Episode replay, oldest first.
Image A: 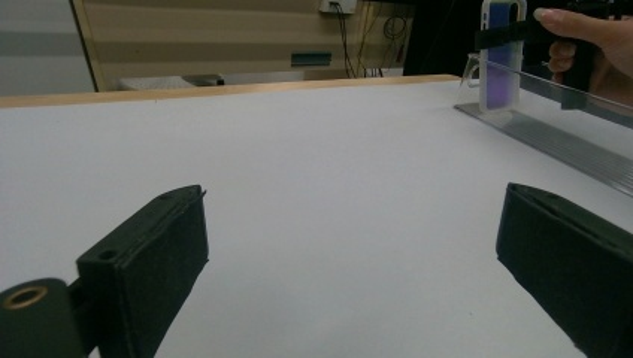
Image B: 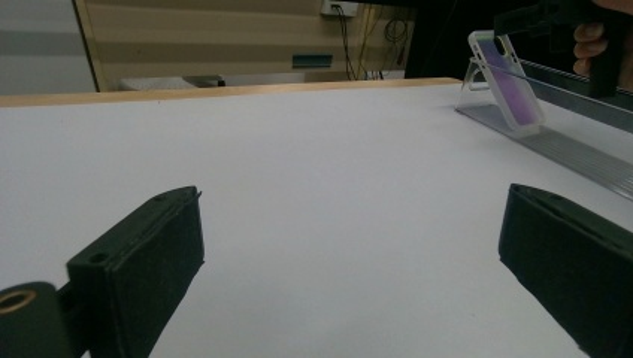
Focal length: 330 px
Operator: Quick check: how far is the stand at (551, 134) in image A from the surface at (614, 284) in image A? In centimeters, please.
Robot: about 37.8 centimetres
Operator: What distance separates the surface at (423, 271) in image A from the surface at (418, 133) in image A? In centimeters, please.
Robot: about 21.5 centimetres
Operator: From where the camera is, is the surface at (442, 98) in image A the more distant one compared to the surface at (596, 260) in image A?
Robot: yes
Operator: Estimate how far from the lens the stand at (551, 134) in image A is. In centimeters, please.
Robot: about 36.9 centimetres
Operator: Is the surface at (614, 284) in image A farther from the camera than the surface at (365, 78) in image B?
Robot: no
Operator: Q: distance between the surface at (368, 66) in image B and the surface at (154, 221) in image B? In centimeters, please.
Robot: about 179.7 centimetres
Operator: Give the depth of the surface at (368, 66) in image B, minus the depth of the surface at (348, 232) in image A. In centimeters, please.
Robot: 151.2 centimetres
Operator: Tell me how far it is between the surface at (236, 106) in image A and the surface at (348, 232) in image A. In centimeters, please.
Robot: about 23.5 centimetres
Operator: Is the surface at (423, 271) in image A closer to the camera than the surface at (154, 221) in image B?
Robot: no
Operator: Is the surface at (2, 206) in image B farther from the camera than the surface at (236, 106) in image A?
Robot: no
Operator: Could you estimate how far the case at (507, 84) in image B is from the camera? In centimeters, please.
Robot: about 40.7 centimetres
